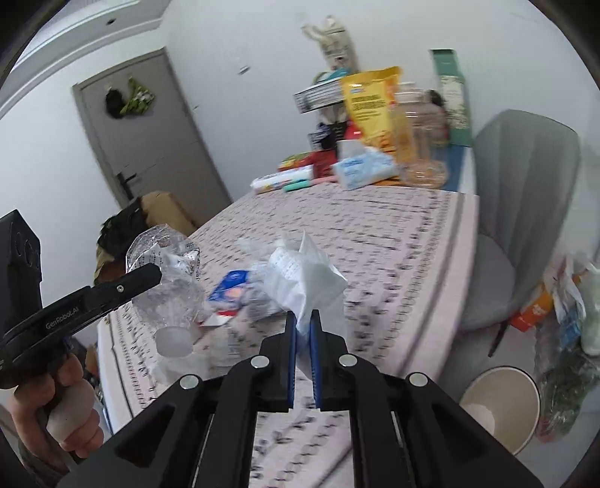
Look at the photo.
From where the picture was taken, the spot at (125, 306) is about 46.2 cm away.
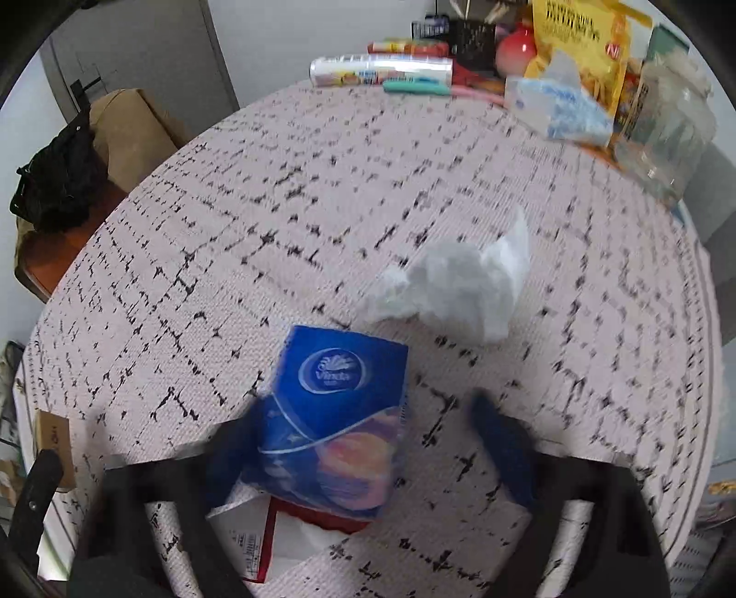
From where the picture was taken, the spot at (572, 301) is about 13.7 cm away.
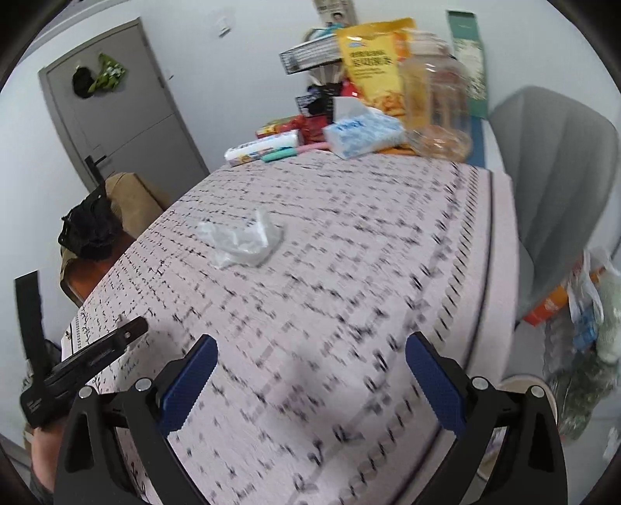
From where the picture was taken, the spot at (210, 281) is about 27.6 cm away.
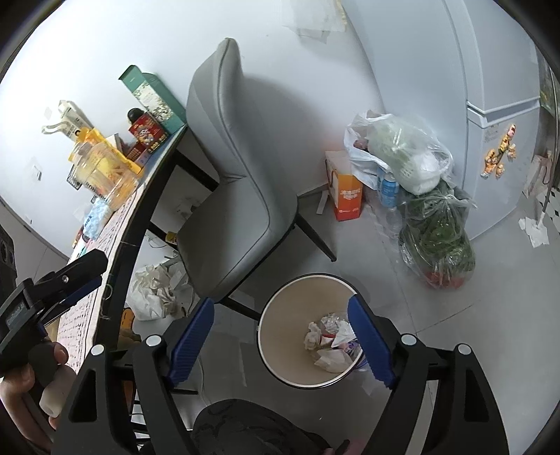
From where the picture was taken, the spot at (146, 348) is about 6.5 cm away.
